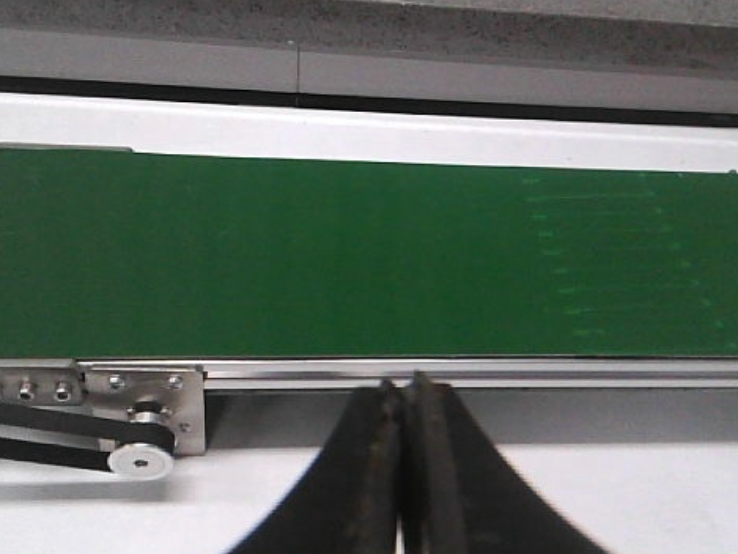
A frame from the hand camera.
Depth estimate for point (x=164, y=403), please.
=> 14.2 inches
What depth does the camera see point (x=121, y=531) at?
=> 14.3 inches
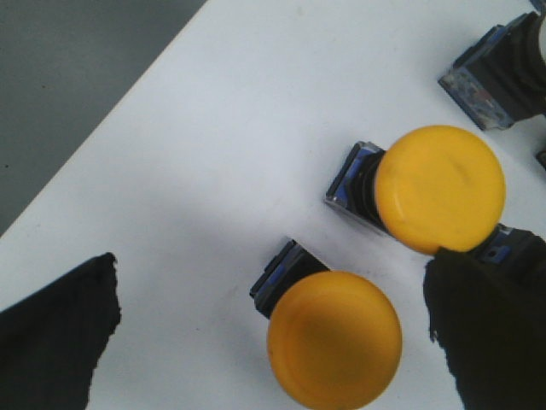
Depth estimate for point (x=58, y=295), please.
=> 3.0 inches
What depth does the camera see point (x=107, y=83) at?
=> 37.9 inches
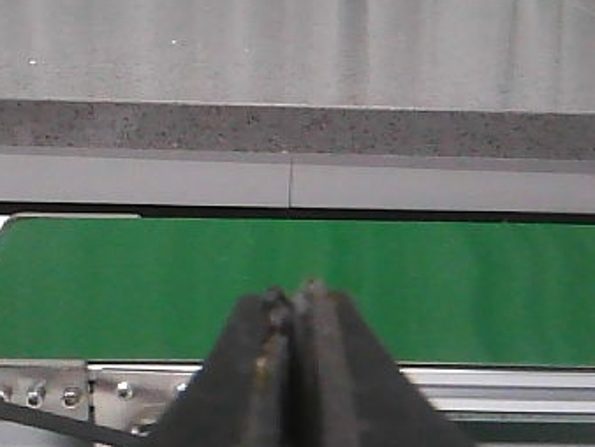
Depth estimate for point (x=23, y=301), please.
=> 16.4 inches
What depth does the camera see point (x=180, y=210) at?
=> 27.2 inches
